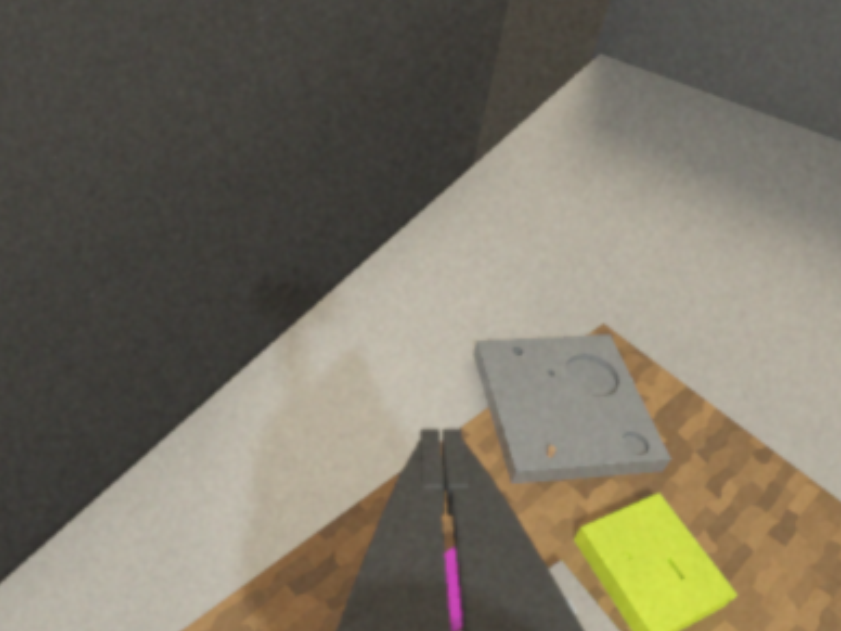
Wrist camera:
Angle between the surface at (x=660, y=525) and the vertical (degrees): 90°
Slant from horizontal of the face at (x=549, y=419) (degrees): 0°
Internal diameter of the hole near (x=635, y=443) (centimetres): 2.3 cm
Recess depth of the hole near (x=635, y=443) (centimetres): 0.7 cm
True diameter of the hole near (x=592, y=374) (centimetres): 5.0 cm
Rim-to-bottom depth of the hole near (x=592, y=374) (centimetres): 0.9 cm
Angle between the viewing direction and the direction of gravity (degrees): 44°
